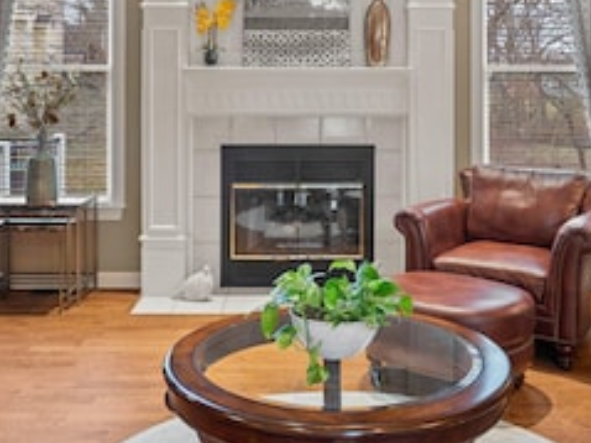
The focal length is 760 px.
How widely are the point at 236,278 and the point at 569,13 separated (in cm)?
278

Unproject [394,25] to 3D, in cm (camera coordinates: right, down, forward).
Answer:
(64, -127, 481)

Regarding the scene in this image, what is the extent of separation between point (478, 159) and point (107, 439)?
3.05m

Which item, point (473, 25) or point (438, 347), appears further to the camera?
point (473, 25)

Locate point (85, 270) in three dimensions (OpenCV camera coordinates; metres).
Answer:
(-1.36, 0.29, 5.07)

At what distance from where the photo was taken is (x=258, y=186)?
197 inches

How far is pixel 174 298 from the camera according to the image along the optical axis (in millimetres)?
4922

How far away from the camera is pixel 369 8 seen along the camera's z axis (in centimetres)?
474

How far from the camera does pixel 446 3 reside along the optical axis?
4.73 metres

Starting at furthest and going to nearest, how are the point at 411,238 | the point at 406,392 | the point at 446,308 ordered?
the point at 411,238 → the point at 446,308 → the point at 406,392

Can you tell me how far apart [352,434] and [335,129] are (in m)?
3.14

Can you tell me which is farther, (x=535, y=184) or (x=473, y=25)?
(x=473, y=25)

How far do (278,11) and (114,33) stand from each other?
110 cm

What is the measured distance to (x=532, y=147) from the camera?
5.05 metres

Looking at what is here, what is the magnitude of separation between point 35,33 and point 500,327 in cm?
349

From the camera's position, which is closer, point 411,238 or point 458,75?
point 411,238

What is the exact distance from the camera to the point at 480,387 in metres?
2.25

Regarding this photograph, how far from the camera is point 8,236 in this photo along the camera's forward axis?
4997mm

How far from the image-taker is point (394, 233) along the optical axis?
5012mm

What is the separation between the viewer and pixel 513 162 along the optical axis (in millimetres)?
5075

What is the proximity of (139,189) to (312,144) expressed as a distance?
118 cm

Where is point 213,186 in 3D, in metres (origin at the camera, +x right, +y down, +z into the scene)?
(-0.53, -0.24, 5.01)

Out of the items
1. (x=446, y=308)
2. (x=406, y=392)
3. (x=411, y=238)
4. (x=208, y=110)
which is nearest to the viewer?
(x=406, y=392)
